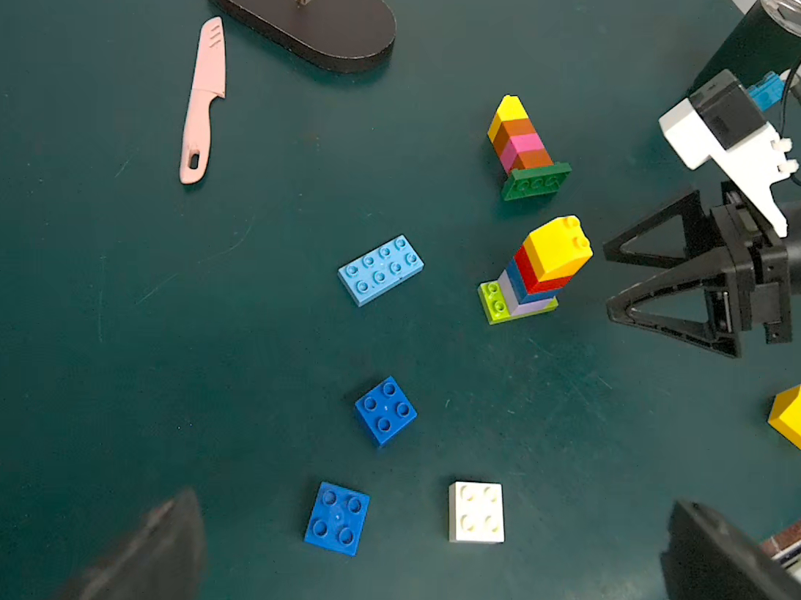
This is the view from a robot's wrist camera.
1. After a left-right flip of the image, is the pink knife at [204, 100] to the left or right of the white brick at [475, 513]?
Right.
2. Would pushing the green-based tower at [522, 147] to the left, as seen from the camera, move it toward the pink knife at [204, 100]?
Yes.
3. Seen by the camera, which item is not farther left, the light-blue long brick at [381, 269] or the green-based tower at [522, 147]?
The green-based tower.
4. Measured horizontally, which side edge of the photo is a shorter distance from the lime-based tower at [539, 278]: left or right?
Right.
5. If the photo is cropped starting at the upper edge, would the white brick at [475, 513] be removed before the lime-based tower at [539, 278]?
No.
